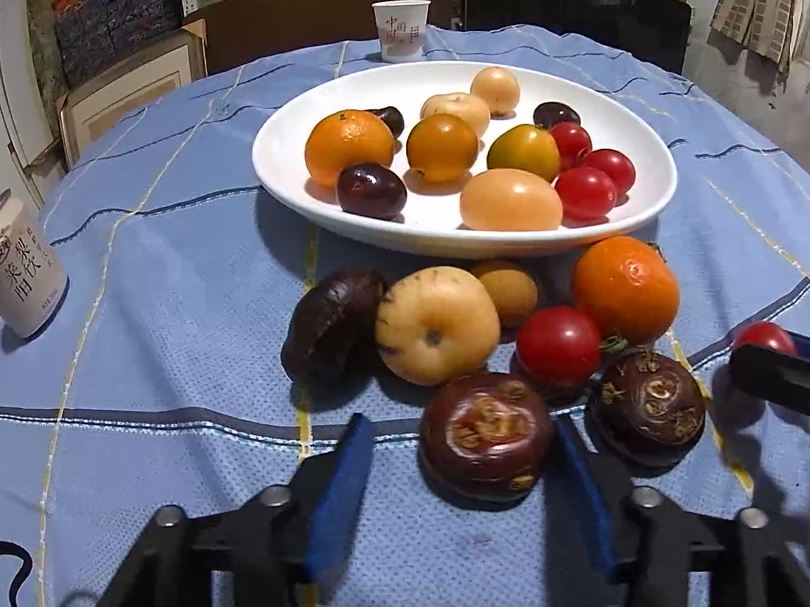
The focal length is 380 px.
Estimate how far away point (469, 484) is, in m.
0.10
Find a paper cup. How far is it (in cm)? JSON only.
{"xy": [402, 32], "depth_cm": 35.8}
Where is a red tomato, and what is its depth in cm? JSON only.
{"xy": [765, 338], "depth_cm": 11.4}
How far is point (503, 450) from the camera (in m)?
0.10
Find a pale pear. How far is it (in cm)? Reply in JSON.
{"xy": [438, 324], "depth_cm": 11.5}
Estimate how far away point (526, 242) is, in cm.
13.1
